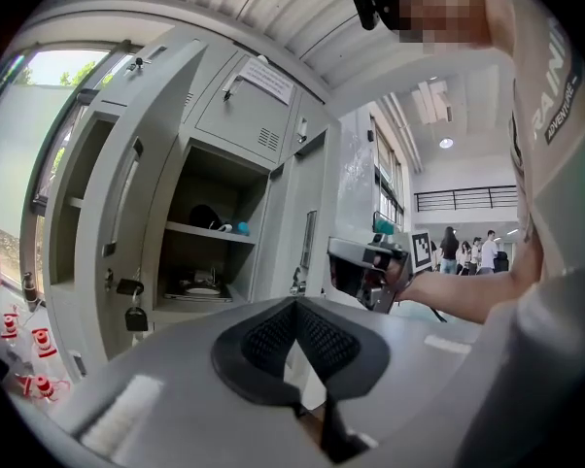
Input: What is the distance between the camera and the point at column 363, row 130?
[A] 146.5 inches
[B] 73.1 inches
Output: [B] 73.1 inches
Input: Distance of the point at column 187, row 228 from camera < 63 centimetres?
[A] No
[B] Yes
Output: [B] Yes
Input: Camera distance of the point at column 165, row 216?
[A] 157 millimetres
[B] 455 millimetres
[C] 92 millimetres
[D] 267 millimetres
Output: [D] 267 millimetres
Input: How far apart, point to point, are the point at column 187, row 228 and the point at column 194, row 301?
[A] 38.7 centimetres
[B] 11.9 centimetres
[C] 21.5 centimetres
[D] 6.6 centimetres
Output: [C] 21.5 centimetres
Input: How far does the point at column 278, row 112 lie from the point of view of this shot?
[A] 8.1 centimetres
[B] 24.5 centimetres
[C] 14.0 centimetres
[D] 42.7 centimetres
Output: [D] 42.7 centimetres
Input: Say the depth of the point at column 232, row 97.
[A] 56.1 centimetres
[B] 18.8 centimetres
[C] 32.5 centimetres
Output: [C] 32.5 centimetres
